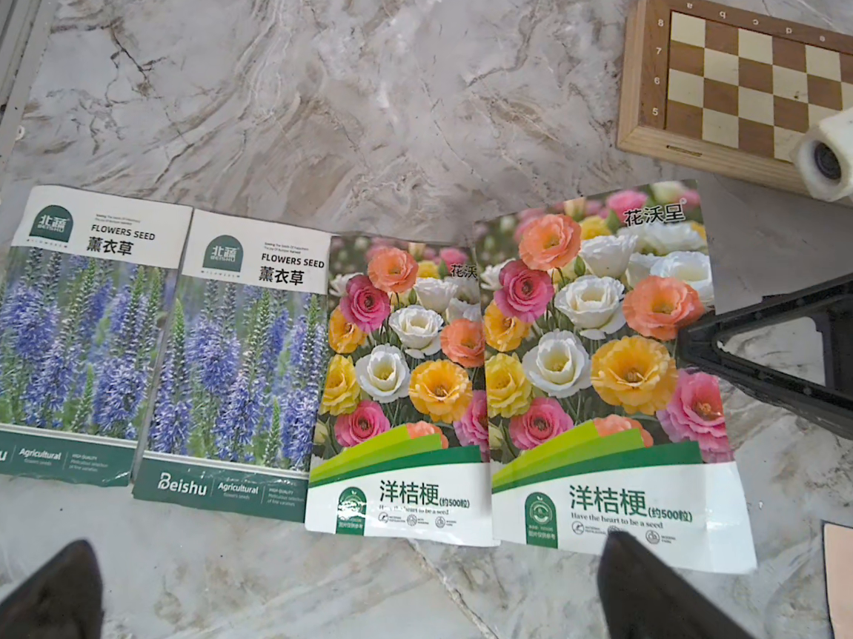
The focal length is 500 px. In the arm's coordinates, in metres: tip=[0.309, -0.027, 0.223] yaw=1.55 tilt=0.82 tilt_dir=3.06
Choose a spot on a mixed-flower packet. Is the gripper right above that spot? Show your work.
Mixed-flower packet: at (402, 426)
Where the gripper would land: (328, 504)
Offset right in the image ≈ 0.044 m
Offset up in the image ≈ 0.041 m
Image right, in the arm's axes = (cos(yaw), sin(yaw)) = (cos(1.55), sin(1.55)) = (0.021, 1.000)
Image up, in the arm's axes = (-sin(yaw), cos(yaw)) = (-1.000, 0.021)
Move = offset right · image right + offset up · image up = 0.044 · (0.021, 1.000) + 0.041 · (-1.000, 0.021) = (-0.040, 0.045) m
Goal = tip + move = (0.309, -0.027) + (-0.040, 0.045) = (0.269, 0.018) m
Distance to move = √((-0.040)² + 0.045²) = 0.060 m
Lined up (within 0.02 m)? 0.060 ≥ 0.02, so no
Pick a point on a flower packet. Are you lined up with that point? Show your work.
Flower packet: at (610, 448)
Where the gripper would land: (328, 504)
Offset right in the image ≈ 0.132 m
Offset up in the image ≈ 0.026 m
Image right, in the arm's axes = (cos(yaw), sin(yaw)) = (cos(1.55), sin(1.55)) = (0.021, 1.000)
Image up, in the arm's axes = (-sin(yaw), cos(yaw)) = (-1.000, 0.021)
Move = offset right · image right + offset up · image up = 0.132 · (0.021, 1.000) + 0.026 · (-1.000, 0.021) = (-0.023, 0.133) m
Goal = tip + move = (0.309, -0.027) + (-0.023, 0.133) = (0.286, 0.106) m
Distance to move = √((-0.023)² + 0.133²) = 0.135 m
Lined up (within 0.02 m)? 0.135 ≥ 0.02, so no
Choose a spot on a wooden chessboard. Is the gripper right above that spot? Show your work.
Wooden chessboard: at (734, 78)
Where the gripper would land: (328, 504)
Offset right in the image ≈ 0.290 m
Offset up in the image ≈ 0.269 m
Image right, in the arm's axes = (cos(yaw), sin(yaw)) = (cos(1.55), sin(1.55)) = (0.021, 1.000)
Image up, in the arm's axes = (-sin(yaw), cos(yaw)) = (-1.000, 0.021)
Move = offset right · image right + offset up · image up = 0.290 · (0.021, 1.000) + 0.269 · (-1.000, 0.021) = (-0.263, 0.296) m
Goal = tip + move = (0.309, -0.027) + (-0.263, 0.296) = (0.046, 0.269) m
Distance to move = √((-0.263)² + 0.296²) = 0.396 m
Lined up (within 0.02 m)? 0.396 ≥ 0.02, so no
